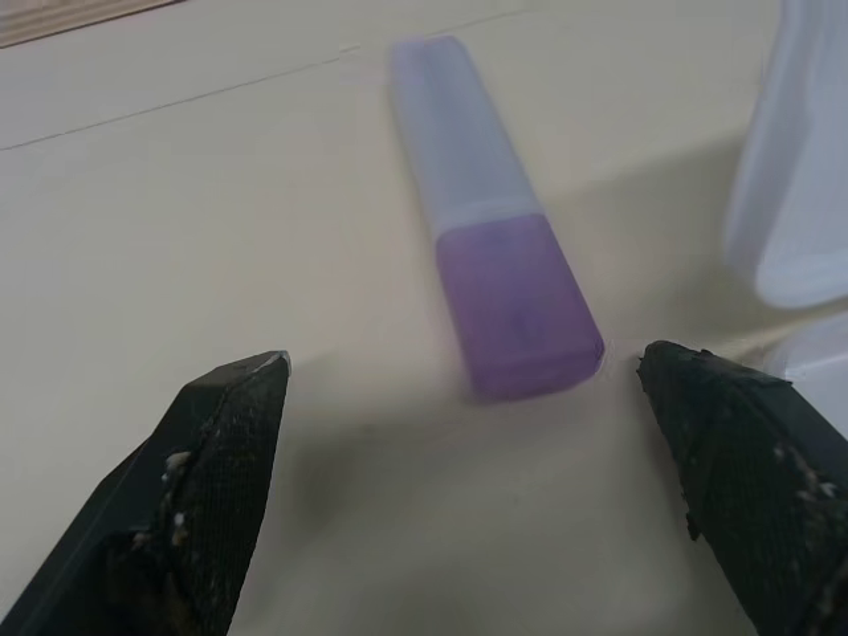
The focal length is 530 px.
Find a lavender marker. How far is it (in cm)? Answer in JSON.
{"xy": [528, 334], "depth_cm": 10.0}
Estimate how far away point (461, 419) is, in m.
0.11
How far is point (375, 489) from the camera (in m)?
0.10
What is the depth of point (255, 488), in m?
0.08
